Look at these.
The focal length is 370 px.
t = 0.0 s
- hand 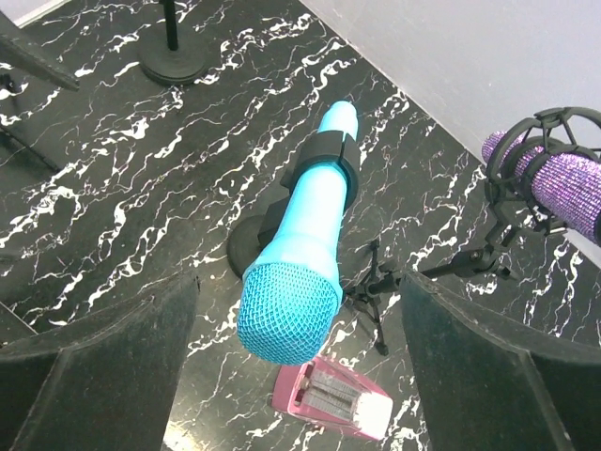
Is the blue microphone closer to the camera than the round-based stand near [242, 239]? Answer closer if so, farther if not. Closer.
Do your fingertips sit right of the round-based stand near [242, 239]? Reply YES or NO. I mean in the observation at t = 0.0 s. YES.
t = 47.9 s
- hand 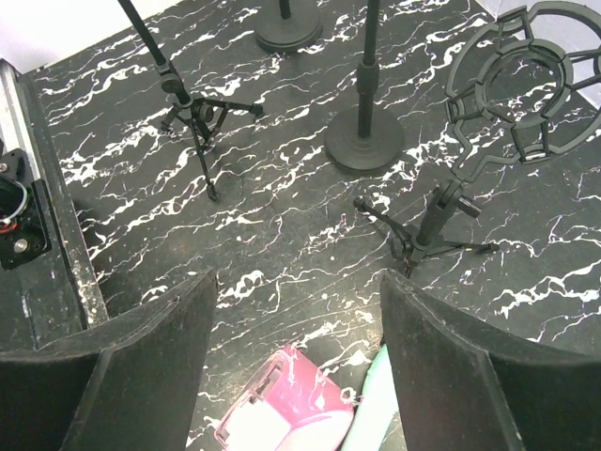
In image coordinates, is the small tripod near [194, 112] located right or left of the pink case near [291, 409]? Left.
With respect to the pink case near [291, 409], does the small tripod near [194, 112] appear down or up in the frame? Up.
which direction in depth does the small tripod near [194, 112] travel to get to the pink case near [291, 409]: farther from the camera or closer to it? Closer.
